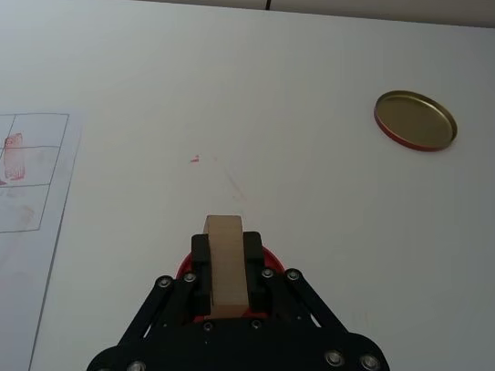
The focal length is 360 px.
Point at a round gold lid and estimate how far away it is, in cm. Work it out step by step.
Location: (415, 118)
Edges: (377, 102), (453, 140)
Span in pixels = sqrt((453 - 377)^2 + (140 - 102)^2) = 85 px
True span ≈ 6.9 cm
Depth = focal length * true span / span in pixels = 360 * 6.9 / 85 = 29.2 cm
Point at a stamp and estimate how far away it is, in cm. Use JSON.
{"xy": [225, 263], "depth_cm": 16.3}
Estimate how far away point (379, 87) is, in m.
0.338
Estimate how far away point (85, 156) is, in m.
0.269
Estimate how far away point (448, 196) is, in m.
0.268
